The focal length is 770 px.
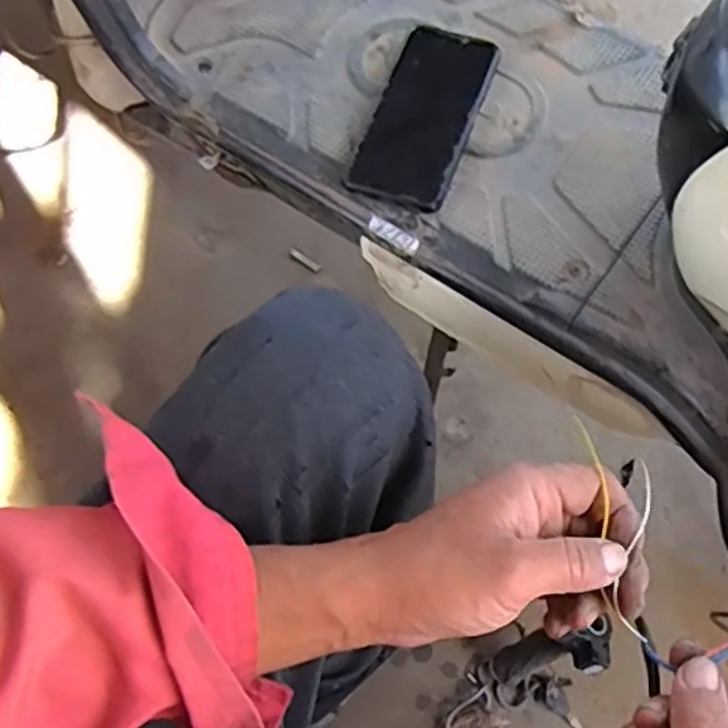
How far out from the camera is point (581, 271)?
546mm

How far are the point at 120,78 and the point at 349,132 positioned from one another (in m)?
0.32

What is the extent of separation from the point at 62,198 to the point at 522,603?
93.1cm

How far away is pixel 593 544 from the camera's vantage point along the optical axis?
339 millimetres

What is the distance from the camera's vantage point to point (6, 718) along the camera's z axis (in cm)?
31.5

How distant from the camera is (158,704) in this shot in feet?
1.09

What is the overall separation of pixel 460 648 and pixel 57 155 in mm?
836

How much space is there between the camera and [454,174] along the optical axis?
1.929 feet

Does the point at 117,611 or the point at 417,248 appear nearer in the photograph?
the point at 117,611

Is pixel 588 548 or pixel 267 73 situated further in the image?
pixel 267 73

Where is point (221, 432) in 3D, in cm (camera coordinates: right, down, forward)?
(-6.9, 3.5, 38.7)

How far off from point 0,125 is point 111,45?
1.834ft

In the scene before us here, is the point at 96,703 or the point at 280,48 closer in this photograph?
the point at 96,703

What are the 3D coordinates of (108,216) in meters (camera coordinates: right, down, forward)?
(-0.346, -0.199, 1.142)

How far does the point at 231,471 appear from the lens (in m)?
0.38

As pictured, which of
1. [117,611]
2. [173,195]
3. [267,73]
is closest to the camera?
[117,611]

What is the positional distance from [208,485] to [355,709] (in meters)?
0.50

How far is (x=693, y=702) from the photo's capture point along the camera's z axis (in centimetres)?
30.6

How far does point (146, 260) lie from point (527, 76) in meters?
0.58

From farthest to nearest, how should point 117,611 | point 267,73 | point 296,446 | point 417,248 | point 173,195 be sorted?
1. point 173,195
2. point 267,73
3. point 417,248
4. point 296,446
5. point 117,611

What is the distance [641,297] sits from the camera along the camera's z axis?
0.53 meters

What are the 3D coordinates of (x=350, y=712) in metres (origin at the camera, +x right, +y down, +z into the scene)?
(-0.014, 0.361, 0.774)

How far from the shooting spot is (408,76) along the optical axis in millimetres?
624
